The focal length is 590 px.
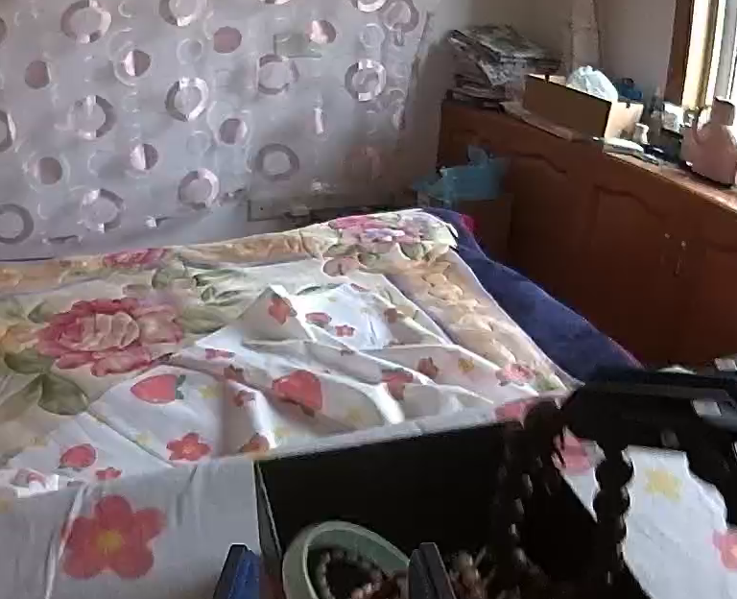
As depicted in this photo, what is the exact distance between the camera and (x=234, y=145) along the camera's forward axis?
1960mm

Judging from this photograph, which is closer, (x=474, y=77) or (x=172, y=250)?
(x=172, y=250)

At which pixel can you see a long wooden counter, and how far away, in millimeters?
(720, 251), 1264 millimeters

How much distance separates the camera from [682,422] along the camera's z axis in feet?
0.458

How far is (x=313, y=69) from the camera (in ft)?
6.382

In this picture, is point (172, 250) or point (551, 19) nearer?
point (172, 250)

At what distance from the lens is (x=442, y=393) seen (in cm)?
75.4

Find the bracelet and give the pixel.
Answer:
[608,504]

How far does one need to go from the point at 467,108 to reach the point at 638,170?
0.799 metres

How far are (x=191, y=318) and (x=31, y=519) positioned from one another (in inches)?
30.22

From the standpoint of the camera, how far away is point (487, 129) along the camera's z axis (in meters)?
2.014

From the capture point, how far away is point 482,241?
1.929 meters

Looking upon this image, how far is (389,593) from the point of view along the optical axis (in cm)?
21.3

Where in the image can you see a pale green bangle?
[311,539]

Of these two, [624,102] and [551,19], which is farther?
[551,19]

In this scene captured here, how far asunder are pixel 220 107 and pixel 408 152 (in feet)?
2.404

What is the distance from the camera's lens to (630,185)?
1504 millimetres

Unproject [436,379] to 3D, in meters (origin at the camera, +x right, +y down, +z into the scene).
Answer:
(0.100, 0.116, 0.860)

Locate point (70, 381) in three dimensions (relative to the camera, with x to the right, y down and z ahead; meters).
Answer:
(-0.446, 0.109, 0.799)

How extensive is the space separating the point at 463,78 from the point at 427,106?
18.2 cm
